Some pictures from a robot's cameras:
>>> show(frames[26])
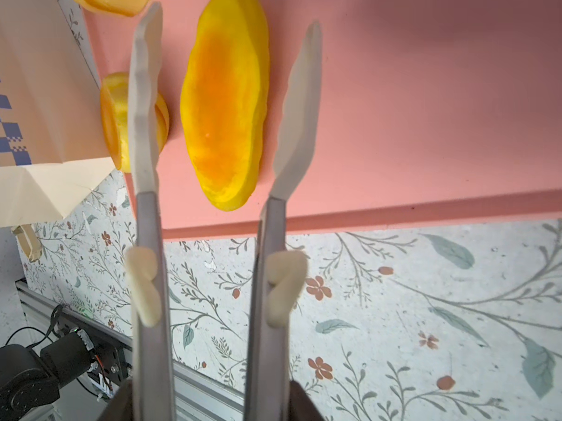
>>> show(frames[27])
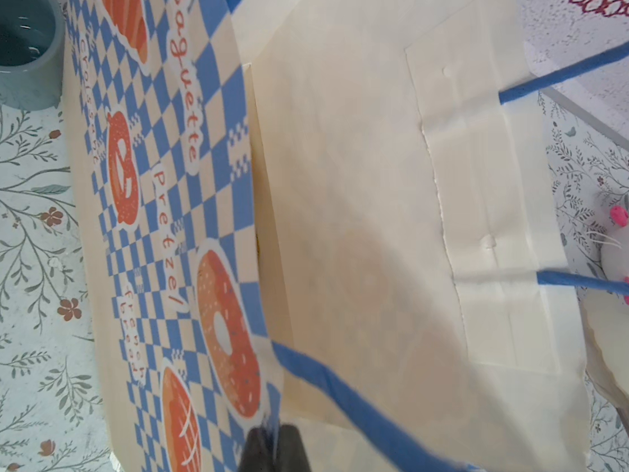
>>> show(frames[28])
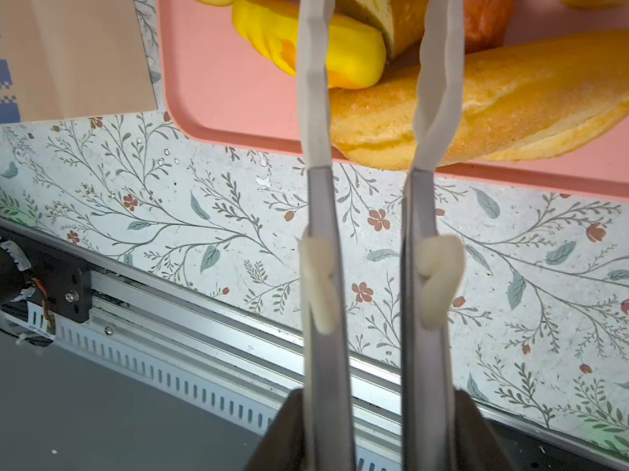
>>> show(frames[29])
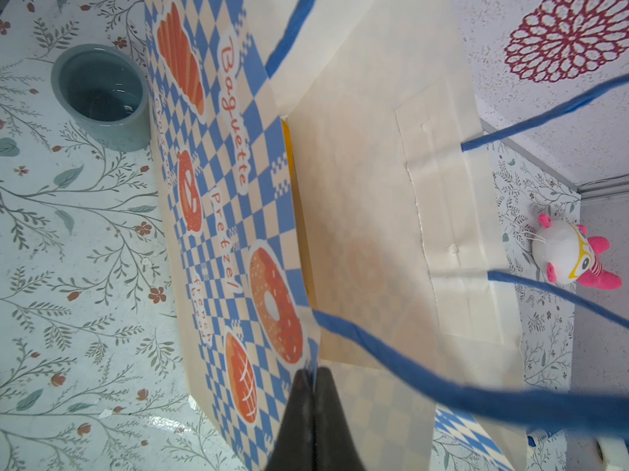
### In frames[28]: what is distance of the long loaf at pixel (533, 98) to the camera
approximately 168 millimetres

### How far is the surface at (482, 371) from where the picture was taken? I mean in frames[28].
approximately 296 millimetres

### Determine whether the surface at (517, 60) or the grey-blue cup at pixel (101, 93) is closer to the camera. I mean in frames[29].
the grey-blue cup at pixel (101, 93)

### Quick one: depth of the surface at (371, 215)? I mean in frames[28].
approximately 292 millimetres

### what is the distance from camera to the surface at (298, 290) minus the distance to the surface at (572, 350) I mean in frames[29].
approximately -540 millimetres

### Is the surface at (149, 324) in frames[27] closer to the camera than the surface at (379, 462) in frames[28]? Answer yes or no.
yes

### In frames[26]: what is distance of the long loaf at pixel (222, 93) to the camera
approximately 188 millimetres

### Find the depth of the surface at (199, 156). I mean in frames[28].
approximately 342 millimetres

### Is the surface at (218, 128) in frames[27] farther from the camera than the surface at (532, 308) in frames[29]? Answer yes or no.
no

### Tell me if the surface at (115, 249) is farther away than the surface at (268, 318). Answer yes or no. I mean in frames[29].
yes

